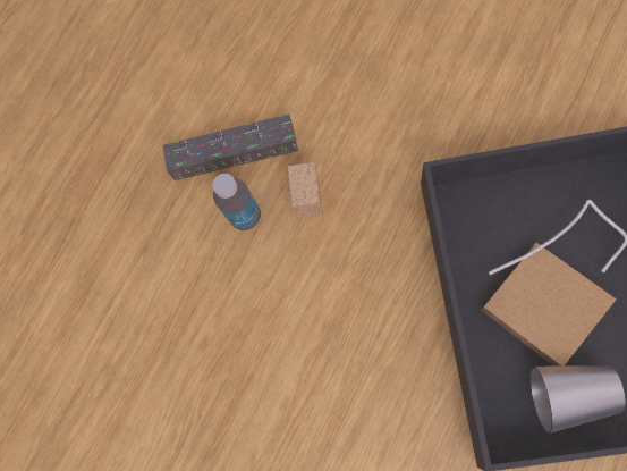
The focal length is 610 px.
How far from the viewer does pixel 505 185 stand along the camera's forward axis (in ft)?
2.890

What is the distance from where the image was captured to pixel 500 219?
867mm

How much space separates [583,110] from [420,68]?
9.73 inches

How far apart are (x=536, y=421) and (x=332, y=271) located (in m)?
0.337

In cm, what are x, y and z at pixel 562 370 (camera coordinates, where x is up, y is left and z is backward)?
(-16.5, -30.4, -73.8)

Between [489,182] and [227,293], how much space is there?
412mm

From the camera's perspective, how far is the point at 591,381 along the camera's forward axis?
72.1 cm

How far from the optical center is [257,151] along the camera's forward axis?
911 millimetres

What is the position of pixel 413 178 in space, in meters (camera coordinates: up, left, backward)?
(0.083, -0.147, -0.903)

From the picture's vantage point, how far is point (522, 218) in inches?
34.00

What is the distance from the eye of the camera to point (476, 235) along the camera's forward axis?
86.4cm

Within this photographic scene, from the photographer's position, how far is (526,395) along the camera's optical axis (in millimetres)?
793

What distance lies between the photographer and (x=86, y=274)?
919mm

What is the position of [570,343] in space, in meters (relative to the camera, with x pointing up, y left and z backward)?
(-0.139, -0.332, -0.782)

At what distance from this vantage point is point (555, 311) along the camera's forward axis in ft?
2.611

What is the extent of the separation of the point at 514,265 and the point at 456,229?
3.65 inches
